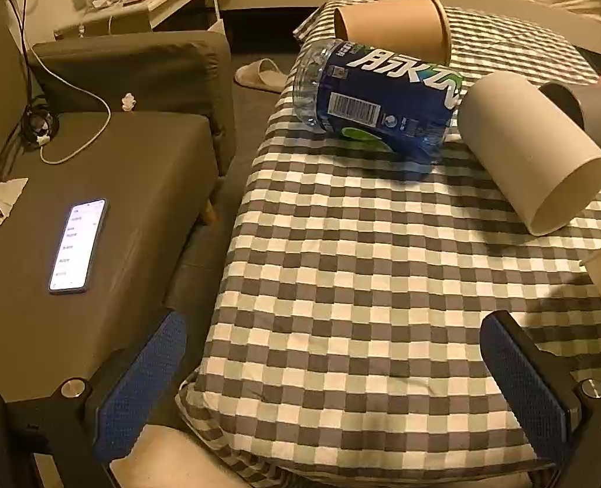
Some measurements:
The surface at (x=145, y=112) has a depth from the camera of 0.666 m.
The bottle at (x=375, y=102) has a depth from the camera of 0.212 m.
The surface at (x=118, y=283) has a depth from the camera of 0.457 m.
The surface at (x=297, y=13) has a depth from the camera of 1.406 m.
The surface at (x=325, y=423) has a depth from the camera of 0.154 m.
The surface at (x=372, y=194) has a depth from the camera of 0.229 m.
